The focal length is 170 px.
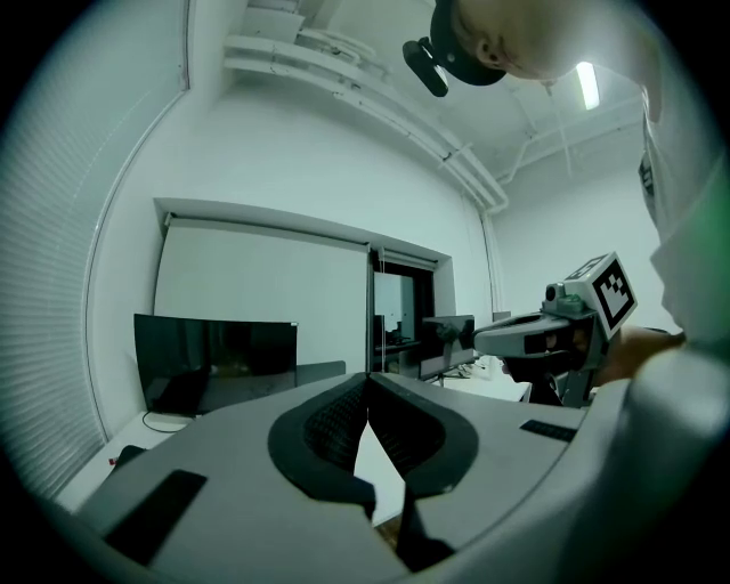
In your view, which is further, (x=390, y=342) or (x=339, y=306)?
(x=390, y=342)

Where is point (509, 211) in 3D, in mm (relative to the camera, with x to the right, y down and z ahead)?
(2331, -1314, 2199)

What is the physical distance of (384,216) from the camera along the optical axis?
4.070 feet

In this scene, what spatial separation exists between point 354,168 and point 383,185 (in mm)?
280

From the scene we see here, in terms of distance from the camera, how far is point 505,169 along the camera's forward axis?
201.8cm

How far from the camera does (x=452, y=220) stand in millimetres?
1814

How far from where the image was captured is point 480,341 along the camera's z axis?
0.539 feet

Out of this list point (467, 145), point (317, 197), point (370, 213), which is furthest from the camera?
point (467, 145)

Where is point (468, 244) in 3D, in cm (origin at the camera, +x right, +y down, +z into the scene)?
(128.1, -59.5, 195.8)

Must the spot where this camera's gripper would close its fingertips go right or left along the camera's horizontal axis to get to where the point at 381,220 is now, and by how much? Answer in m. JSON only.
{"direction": "right", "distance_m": 0.101}

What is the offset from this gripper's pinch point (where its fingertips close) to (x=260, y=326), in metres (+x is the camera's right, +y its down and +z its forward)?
(-0.411, 0.080, 0.479)

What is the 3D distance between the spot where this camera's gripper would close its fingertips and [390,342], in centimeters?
150.5

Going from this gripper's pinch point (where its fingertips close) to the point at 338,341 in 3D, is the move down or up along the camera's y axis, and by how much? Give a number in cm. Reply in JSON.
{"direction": "down", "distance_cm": 27.4}

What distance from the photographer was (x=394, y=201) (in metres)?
1.322

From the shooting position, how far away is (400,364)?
3.472ft

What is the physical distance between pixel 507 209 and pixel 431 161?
1606mm

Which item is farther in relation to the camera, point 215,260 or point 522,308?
point 522,308

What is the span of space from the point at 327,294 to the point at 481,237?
8.165 feet

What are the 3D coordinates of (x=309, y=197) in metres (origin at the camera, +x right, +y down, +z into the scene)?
(-0.345, -0.568, 0.940)

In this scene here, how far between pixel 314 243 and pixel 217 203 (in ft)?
2.011

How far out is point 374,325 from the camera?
4.531ft

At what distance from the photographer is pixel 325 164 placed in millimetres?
1029

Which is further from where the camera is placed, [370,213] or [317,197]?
[370,213]

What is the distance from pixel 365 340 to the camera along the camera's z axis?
121.1cm

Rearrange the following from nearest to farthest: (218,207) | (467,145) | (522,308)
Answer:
(218,207)
(467,145)
(522,308)

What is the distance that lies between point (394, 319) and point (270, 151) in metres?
1.644

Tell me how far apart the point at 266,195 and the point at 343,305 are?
81.8 centimetres
